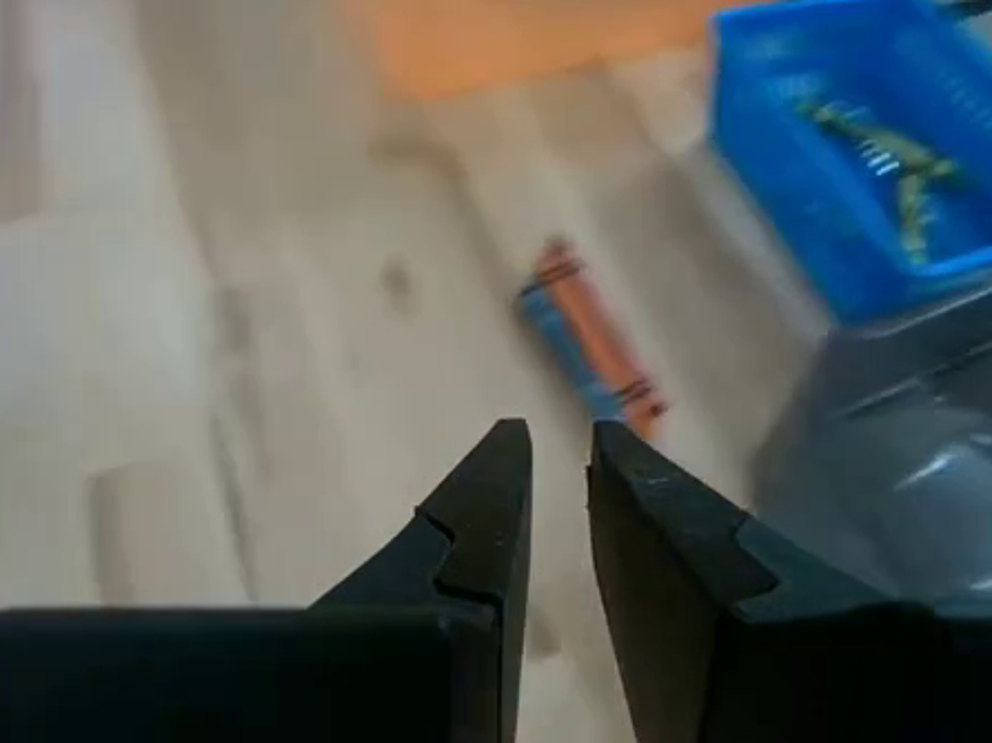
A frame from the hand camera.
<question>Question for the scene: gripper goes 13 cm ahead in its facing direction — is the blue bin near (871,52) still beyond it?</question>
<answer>Yes</answer>
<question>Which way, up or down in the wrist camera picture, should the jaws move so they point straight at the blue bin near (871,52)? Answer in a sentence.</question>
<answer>Aiming the end effector at the blue bin near (871,52) requires, in the camera image, a move up.</answer>
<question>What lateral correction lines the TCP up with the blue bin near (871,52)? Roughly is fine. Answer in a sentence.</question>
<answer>I need to move sideways to line up with the blue bin near (871,52), and the move is 17 cm right.</answer>
